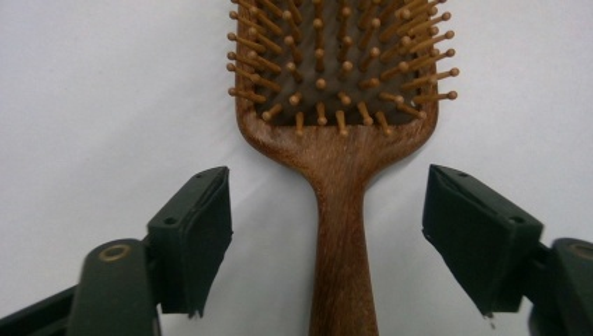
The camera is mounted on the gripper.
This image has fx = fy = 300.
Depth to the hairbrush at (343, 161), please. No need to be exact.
About 12 centimeters.
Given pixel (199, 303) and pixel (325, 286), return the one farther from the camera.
Pixel (325, 286).
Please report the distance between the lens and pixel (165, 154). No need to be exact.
About 13 centimeters.
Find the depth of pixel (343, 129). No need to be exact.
About 12 centimeters.
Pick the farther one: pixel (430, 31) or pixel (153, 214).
Pixel (153, 214).
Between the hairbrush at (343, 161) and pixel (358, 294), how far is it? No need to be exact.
About 5 centimeters.
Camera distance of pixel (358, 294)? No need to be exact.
About 10 centimeters.
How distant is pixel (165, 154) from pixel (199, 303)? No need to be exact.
About 8 centimeters.
